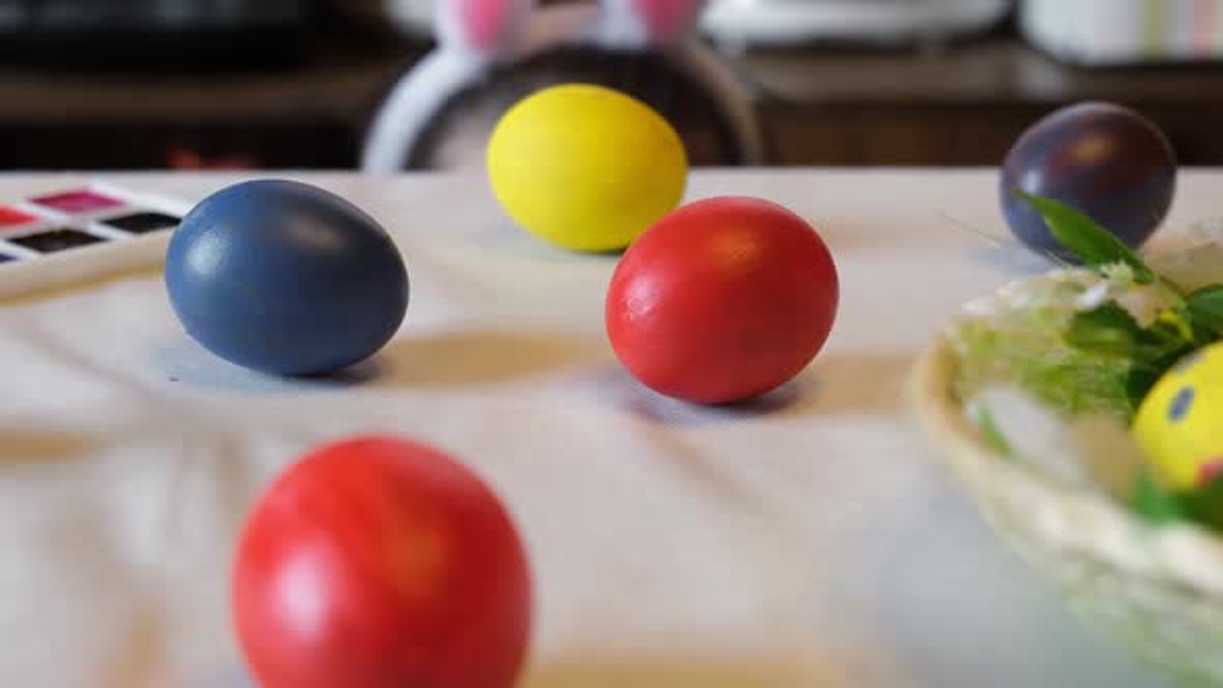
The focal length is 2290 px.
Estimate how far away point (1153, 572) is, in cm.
39.4
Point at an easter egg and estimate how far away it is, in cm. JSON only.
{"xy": [285, 278], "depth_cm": 54.3}
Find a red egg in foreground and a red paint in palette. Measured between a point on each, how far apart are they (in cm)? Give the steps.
Red egg in foreground: at (722, 301), depth: about 53.0 cm
Red paint in palette: at (77, 202), depth: about 67.5 cm
Offset across the image: about 18.6 cm
Depth offset = 67.5 - 53.0 = 14.5 cm
Straight-line distance = sqrt(offset across the image^2 + depth offset^2) = sqrt(18.6^2 + 14.5^2) = 23.6 cm
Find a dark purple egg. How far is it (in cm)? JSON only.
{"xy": [1091, 173], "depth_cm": 62.6}
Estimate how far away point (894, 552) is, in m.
0.479
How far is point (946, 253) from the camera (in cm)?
66.3
